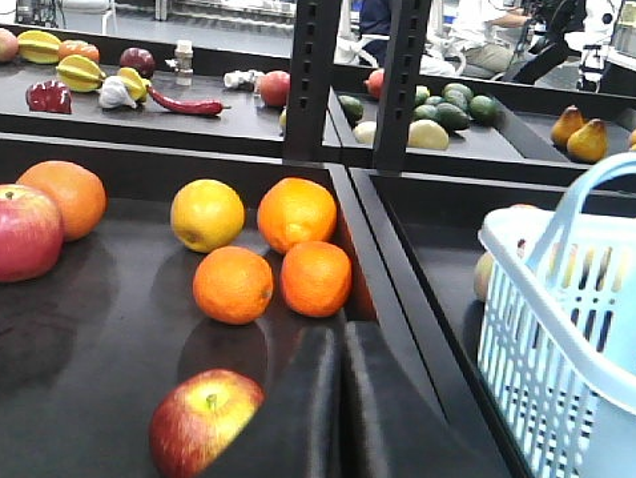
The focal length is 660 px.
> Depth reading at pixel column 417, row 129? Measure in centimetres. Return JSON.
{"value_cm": 116.6}
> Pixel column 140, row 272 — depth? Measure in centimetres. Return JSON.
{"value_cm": 71.5}
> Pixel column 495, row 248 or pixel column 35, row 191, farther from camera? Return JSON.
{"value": "pixel column 35, row 191"}
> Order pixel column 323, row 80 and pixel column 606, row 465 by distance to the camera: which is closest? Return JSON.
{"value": "pixel column 606, row 465"}
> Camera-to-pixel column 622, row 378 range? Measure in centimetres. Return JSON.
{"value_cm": 35.7}
